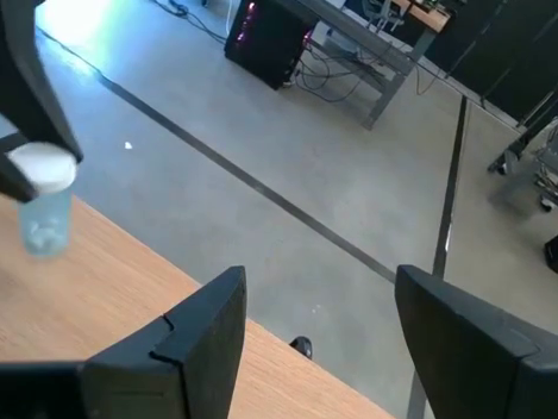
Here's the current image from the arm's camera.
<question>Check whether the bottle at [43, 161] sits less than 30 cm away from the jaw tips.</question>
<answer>Yes.</answer>
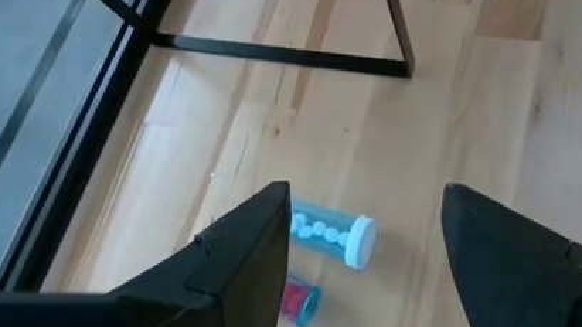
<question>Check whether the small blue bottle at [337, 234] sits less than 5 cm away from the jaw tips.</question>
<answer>No.</answer>
